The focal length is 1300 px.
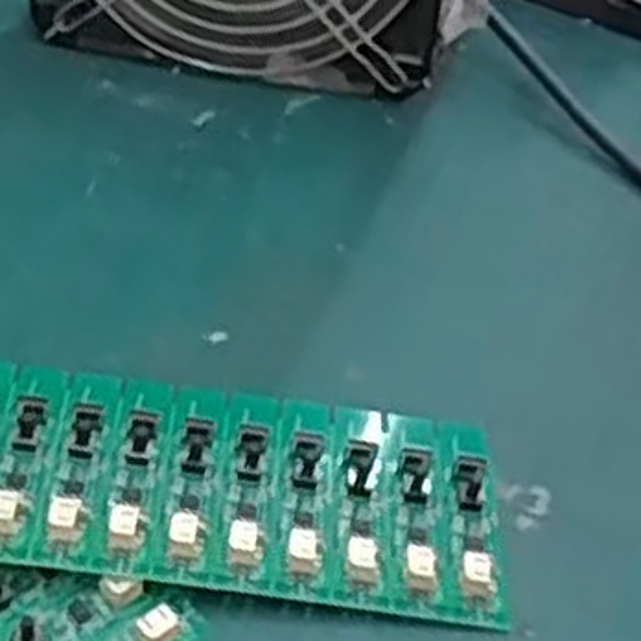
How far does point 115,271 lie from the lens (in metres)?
0.390

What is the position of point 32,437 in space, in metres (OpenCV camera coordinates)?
(-0.072, 0.029, 0.326)

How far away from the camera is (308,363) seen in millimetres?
369

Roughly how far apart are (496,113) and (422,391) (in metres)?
0.148

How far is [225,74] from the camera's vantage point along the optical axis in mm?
468

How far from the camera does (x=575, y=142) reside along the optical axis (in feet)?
1.513

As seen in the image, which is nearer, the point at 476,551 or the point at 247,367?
the point at 476,551

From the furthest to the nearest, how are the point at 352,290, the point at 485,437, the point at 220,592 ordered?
the point at 352,290 → the point at 485,437 → the point at 220,592

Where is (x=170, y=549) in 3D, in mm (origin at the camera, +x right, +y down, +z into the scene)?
(-35, 53, 308)

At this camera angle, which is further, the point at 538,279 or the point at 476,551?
the point at 538,279

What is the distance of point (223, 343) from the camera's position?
372 millimetres

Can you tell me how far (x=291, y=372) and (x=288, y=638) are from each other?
0.277 feet

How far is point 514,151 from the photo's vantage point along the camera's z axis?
0.459 meters

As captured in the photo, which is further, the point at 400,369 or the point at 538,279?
the point at 538,279

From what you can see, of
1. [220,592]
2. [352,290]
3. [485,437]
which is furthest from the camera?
[352,290]

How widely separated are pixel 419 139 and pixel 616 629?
0.650 feet

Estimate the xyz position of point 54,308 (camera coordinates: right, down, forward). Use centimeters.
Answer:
(-7.7, -0.3, 37.6)

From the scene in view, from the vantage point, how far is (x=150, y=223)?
0.408 m

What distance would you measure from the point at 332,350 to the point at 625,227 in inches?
4.86

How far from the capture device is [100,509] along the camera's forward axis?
31.3 cm

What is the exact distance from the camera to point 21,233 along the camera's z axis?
400mm

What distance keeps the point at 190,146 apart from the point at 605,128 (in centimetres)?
14.9

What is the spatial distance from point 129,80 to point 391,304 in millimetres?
142
